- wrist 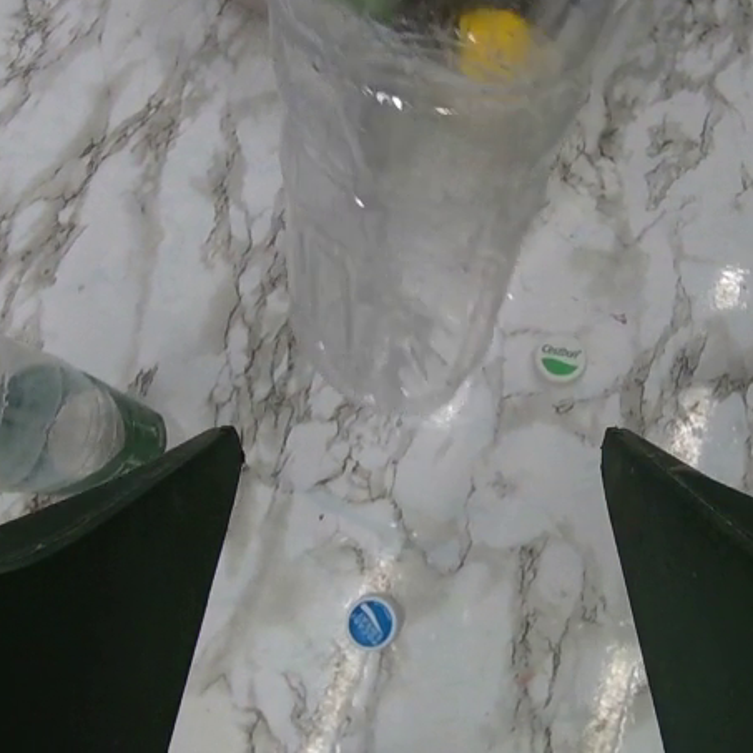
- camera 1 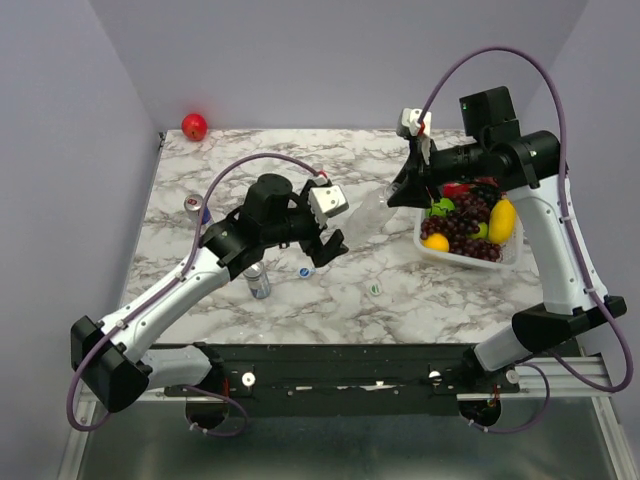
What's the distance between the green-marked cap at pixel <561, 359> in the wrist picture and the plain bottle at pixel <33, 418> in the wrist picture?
about 28.0 centimeters
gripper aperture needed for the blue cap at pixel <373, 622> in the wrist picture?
about 2.8 centimeters
